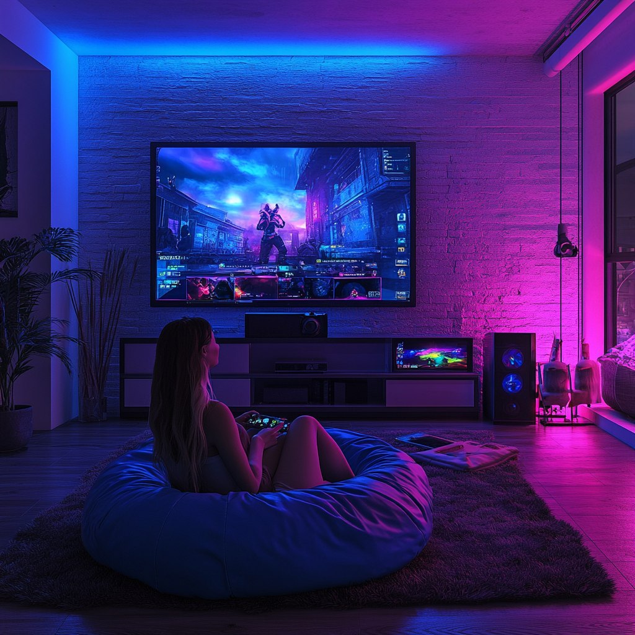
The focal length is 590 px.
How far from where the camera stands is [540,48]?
4.86 meters

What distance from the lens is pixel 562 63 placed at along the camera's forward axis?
4.70 m

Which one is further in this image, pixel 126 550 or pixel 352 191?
pixel 352 191

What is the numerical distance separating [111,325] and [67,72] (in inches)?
82.4

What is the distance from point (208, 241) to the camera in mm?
4977

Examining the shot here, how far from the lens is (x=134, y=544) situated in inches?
71.6

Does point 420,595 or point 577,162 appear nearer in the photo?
point 420,595

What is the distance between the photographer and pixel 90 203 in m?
5.03

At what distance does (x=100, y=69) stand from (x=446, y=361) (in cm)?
381

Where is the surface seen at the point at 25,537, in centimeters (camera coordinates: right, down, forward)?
(-112, 85, 227)

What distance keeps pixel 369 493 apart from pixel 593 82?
436 cm

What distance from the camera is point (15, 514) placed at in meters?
2.57

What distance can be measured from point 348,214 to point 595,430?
2537 millimetres

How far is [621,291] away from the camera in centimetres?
473

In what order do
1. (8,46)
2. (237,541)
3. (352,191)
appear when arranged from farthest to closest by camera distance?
(352,191), (8,46), (237,541)

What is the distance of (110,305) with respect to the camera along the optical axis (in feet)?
16.5

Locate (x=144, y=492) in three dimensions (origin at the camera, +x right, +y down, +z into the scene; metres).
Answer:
(-0.59, 0.59, 1.99)

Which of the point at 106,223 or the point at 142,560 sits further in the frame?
the point at 106,223

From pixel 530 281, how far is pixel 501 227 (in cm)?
53

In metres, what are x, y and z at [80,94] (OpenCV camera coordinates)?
(-2.02, -1.90, 5.02)

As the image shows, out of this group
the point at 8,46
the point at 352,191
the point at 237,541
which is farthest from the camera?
the point at 352,191

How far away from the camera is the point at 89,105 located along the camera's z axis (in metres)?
5.02

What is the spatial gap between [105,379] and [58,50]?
2.64 m
